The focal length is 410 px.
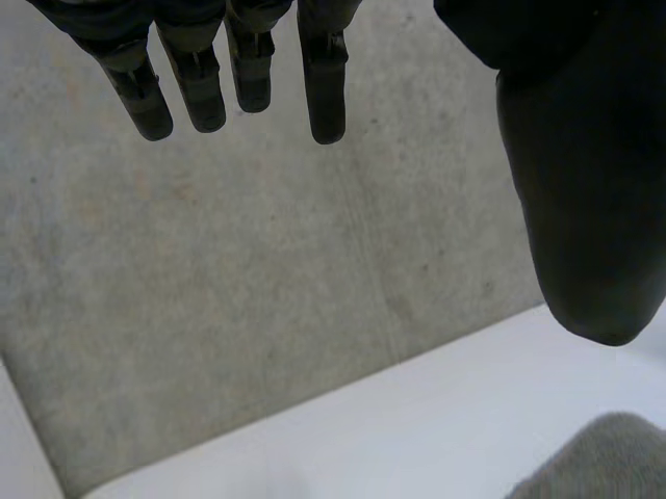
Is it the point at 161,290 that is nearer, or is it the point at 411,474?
the point at 411,474

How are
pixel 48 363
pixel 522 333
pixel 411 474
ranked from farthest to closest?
pixel 522 333
pixel 48 363
pixel 411 474

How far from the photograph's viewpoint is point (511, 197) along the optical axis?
0.768 metres

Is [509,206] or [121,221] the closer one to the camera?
[121,221]

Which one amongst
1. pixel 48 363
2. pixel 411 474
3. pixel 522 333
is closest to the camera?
pixel 411 474

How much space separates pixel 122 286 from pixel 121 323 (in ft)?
0.190

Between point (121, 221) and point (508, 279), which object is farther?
point (508, 279)

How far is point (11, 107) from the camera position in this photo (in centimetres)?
55.7

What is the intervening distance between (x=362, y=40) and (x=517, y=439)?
630 millimetres

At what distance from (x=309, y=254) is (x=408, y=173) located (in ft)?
0.732

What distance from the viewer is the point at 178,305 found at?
638 mm

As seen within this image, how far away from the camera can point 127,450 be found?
639mm

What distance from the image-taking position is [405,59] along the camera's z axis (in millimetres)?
691

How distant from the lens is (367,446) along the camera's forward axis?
1.787 feet

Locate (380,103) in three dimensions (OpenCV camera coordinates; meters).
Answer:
(0.078, -0.253, 0.687)

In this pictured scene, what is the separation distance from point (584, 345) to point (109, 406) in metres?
0.753

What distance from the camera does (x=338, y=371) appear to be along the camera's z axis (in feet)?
2.342

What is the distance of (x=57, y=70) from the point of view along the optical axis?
566 millimetres

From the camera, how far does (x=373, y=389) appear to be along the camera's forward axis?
68.0cm

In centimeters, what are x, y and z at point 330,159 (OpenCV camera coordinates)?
(-0.6, -15.5, 67.5)

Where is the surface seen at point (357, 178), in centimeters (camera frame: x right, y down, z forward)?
(3.9, -12.6, 69.0)

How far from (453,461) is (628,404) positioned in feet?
0.799

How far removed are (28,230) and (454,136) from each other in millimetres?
690
